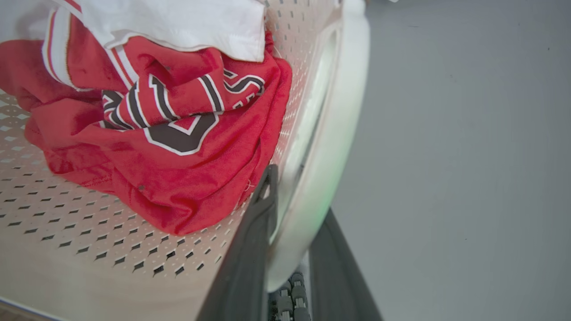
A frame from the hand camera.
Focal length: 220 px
does point (93, 113) sit further than 13 centimeters away from the lens
(yes/no)
Yes
What is the depth value of point (46, 133) in cm?
About 19.1 centimeters
Point (46, 133) and point (70, 145): distance in cm?
About 2.5 centimeters
From the camera, how far is point (55, 133) in cm?
About 19.0 centimeters
How much is the distance from point (59, 153) to point (77, 122) in cm?
About 4.3 centimeters
Can you tell how far point (54, 141) is from the camera in cm?
About 19.3 centimeters
